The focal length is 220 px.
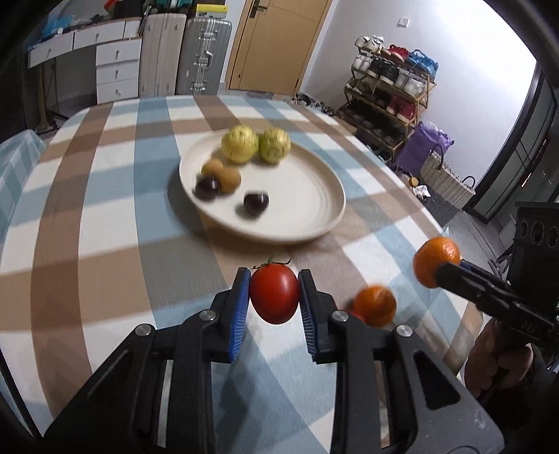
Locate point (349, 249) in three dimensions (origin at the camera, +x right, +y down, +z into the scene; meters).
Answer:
(0.098, 0.039, 0.267)

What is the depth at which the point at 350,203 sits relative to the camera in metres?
0.340

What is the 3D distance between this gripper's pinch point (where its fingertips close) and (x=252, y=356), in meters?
0.084

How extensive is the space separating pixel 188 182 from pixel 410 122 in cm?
184.2

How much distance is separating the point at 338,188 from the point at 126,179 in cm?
30.4

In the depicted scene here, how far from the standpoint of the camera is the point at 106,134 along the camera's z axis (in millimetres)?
292

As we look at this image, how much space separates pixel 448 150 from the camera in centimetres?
138.2

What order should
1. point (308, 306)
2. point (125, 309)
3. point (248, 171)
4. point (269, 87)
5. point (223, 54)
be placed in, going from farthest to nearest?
point (269, 87), point (223, 54), point (248, 171), point (125, 309), point (308, 306)

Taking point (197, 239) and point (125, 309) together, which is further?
point (197, 239)

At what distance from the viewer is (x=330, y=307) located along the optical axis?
0.284 ft

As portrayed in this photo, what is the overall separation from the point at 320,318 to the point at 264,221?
18.3 centimetres

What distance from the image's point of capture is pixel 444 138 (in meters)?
1.174

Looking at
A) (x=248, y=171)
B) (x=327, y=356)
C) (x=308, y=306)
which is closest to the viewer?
(x=327, y=356)

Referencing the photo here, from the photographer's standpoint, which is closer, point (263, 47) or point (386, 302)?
point (386, 302)

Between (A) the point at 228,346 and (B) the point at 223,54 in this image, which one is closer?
(A) the point at 228,346

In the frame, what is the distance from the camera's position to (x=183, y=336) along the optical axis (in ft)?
0.209

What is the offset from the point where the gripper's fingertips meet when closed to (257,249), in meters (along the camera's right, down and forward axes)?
(-0.018, -0.003, 0.099)

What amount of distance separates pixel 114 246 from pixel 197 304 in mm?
108

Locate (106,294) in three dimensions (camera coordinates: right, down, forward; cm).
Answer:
(-15.4, 6.9, 14.3)

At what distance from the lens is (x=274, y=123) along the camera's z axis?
47.8 cm

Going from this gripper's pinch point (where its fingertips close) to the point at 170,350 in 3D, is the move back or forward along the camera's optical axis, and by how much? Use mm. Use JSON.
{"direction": "back", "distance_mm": 68}

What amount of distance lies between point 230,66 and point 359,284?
109.42 inches

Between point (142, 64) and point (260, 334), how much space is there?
1830 mm

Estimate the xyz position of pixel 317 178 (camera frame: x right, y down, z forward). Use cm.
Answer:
(6.9, -6.6, 34.0)

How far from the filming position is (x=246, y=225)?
0.243m

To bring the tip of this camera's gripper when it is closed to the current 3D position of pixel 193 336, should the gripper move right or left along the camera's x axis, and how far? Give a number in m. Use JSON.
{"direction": "left", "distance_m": 0.029}

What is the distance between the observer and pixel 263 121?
18.48 inches
